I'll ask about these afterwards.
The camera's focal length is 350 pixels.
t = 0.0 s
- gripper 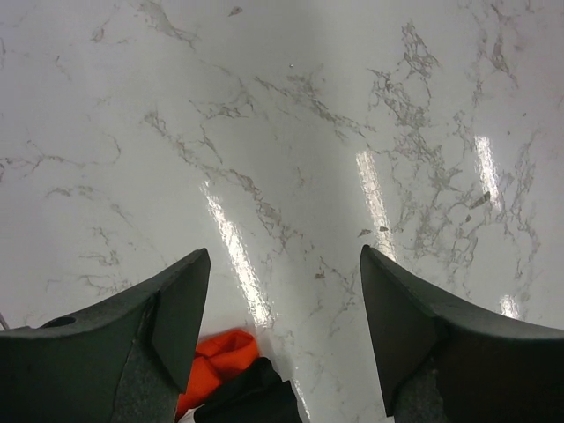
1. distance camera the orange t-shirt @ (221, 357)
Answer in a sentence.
The orange t-shirt @ (221, 357) lies at roughly 33.2 cm from the camera.
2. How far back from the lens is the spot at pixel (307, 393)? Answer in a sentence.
Relative to the camera, the spot at pixel (307, 393) sits at a depth of 38.0 cm.
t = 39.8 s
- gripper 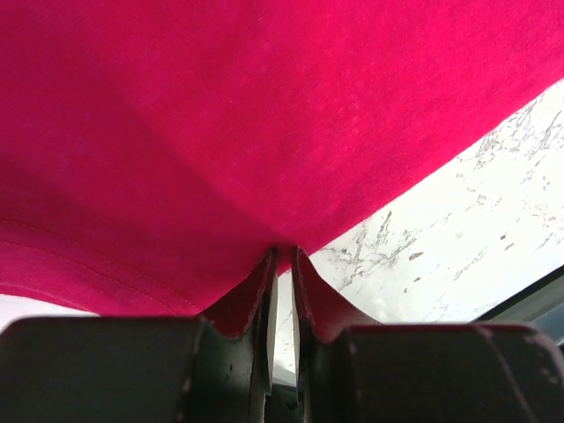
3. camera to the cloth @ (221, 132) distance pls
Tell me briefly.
The scene depth at the cloth @ (221, 132) is 10.3 cm.
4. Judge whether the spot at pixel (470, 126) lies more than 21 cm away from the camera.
no
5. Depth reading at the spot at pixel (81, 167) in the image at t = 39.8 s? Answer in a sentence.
The spot at pixel (81, 167) in the image at t = 39.8 s lies at roughly 9.5 cm from the camera.
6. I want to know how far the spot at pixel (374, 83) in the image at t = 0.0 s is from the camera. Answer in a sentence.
The spot at pixel (374, 83) in the image at t = 0.0 s lies at roughly 31.1 cm from the camera.
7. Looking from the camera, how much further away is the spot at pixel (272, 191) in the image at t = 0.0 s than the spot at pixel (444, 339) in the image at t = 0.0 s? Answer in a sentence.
The extra depth of the spot at pixel (272, 191) in the image at t = 0.0 s over the spot at pixel (444, 339) in the image at t = 0.0 s is 25.1 cm.
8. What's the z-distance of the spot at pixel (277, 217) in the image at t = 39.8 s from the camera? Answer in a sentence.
Measured from the camera, the spot at pixel (277, 217) in the image at t = 39.8 s is 13.4 cm away.
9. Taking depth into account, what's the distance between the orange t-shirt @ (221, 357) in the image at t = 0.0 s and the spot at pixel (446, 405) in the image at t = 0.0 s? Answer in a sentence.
The segment joining the orange t-shirt @ (221, 357) in the image at t = 0.0 s and the spot at pixel (446, 405) in the image at t = 0.0 s has a length of 29.6 cm.
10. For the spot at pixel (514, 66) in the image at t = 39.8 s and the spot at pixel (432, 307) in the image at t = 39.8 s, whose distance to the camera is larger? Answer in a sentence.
Depth comparison of the spot at pixel (514, 66) in the image at t = 39.8 s and the spot at pixel (432, 307) in the image at t = 39.8 s: the farther is the spot at pixel (432, 307) in the image at t = 39.8 s.
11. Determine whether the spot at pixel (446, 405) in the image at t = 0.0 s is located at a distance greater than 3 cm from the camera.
yes
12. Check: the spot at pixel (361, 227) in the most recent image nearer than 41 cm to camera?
yes
